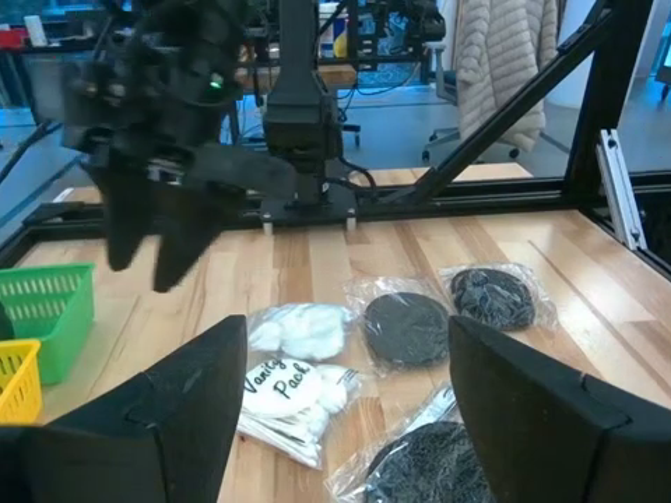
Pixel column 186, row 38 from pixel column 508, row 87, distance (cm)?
263.5 cm
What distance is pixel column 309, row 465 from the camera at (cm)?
29.4 cm
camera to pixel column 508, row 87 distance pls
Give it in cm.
254.9 cm
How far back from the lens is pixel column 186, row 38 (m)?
0.258 m
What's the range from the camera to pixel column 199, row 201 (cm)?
26.9 cm
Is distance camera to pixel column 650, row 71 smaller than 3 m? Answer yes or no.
no
